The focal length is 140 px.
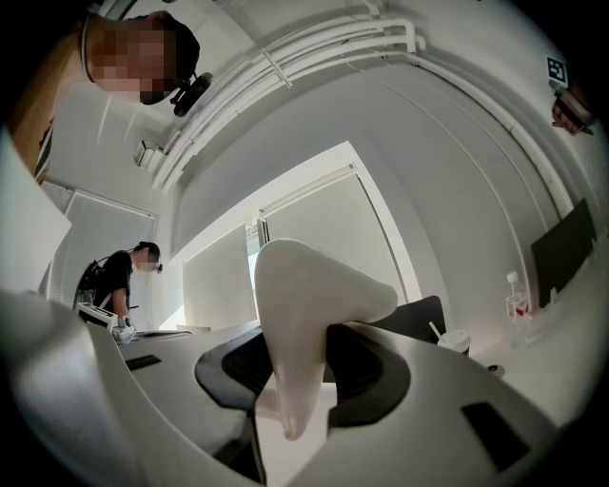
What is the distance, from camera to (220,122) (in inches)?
39.95

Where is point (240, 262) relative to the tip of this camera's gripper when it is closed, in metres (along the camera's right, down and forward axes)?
(-0.462, 0.079, 0.864)

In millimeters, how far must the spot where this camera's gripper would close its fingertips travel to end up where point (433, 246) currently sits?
550

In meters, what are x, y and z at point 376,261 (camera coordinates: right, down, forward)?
(0.343, 0.081, 0.657)

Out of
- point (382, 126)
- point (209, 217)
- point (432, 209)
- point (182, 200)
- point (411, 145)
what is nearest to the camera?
point (432, 209)

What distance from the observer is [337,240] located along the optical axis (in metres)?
0.76

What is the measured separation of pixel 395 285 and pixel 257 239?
92.6cm

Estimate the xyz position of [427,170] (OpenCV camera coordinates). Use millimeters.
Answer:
(518, -315, 463)

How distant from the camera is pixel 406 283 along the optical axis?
0.56 m

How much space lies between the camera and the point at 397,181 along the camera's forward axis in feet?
1.63

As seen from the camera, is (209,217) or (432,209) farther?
(209,217)

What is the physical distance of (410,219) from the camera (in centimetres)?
45.1

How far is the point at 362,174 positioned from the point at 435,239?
482mm

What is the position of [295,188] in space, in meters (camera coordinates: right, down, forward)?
(-0.068, -0.362, 0.894)

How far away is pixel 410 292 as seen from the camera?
0.52 metres

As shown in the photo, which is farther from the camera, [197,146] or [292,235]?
[197,146]

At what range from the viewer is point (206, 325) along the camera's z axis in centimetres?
102.1

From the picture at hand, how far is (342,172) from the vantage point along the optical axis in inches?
31.72

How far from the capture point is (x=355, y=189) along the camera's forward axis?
0.77 meters

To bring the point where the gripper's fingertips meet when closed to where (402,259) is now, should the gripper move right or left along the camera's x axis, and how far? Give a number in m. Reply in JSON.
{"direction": "right", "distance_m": 0.398}

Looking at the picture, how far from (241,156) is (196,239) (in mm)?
825

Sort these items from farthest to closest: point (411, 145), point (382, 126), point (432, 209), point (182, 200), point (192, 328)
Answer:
point (182, 200), point (192, 328), point (382, 126), point (411, 145), point (432, 209)

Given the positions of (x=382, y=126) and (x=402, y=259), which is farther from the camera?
(x=382, y=126)

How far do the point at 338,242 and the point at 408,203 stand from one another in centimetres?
39.0

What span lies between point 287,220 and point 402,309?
782 millimetres

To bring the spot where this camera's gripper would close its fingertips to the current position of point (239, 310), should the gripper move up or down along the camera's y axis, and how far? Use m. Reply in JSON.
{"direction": "down", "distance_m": 0.401}

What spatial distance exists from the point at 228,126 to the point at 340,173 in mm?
1663
